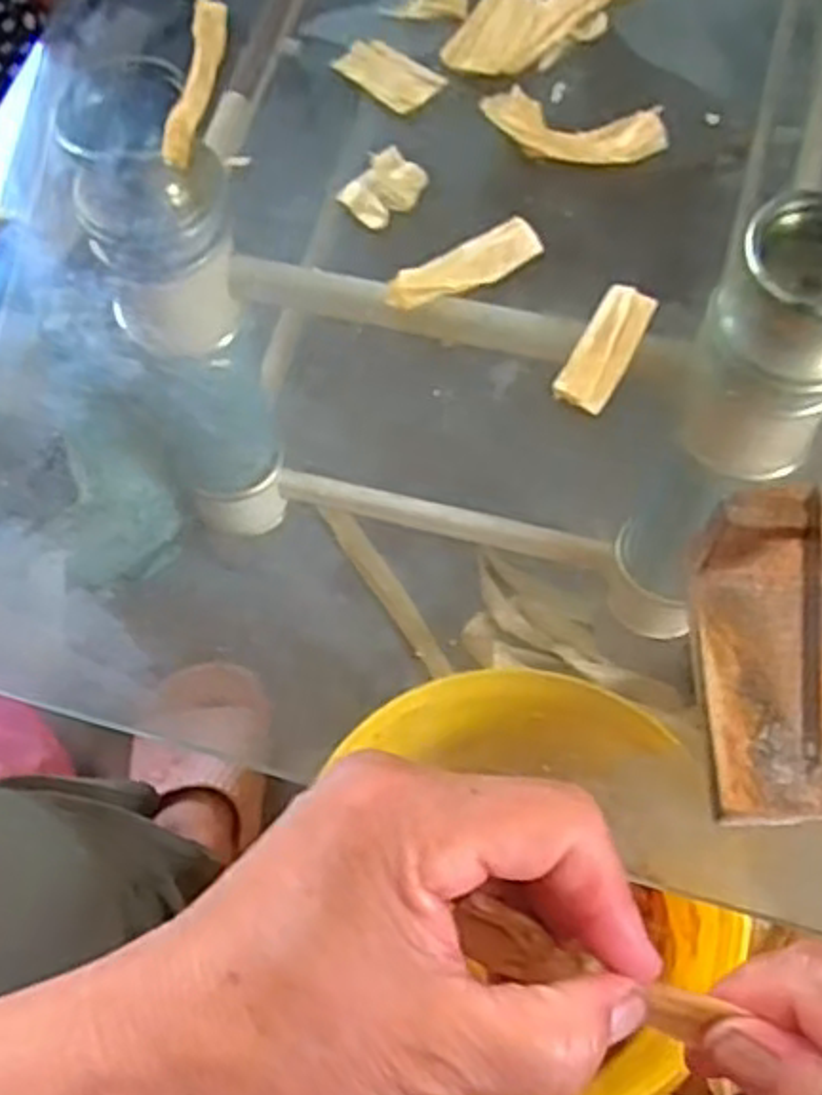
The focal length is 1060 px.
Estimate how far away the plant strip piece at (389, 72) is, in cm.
51.0
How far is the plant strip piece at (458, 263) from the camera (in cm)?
46.6
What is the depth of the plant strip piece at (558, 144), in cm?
48.9
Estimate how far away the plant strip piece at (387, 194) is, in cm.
48.7
